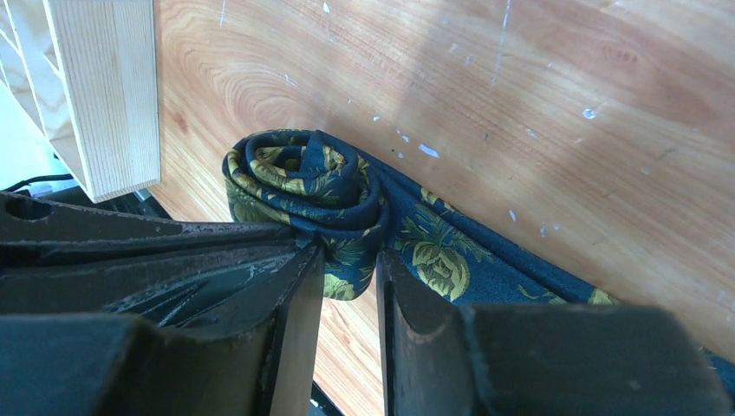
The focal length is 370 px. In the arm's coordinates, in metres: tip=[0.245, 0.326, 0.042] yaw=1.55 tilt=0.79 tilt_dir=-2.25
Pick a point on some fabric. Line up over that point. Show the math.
Fabric: pixel (304, 182)
Spot straight below the gripper: (348, 250)
Gap right in the picture: about -0.010 m
Gap up in the picture: about 0.031 m
Picture right, in the arm's axes = (cos(yaw), sin(yaw)) = (cos(1.55), sin(1.55)) = (0.021, 1.000)
Picture up, in the arm's axes = (-sin(yaw), cos(yaw)) = (-1.000, 0.021)
Move = gap right * picture right + gap up * picture up = -0.010 * (0.021, 1.000) + 0.031 * (-1.000, 0.021) = (-0.031, -0.009) m
New position = tip + move = (0.245, 0.326) + (-0.031, -0.009) = (0.214, 0.317) m
Distance to move = sqrt((-0.031)^2 + (-0.009)^2) = 0.032 m
Lined up before moving (within 0.02 m)? 0.032 >= 0.02, so no
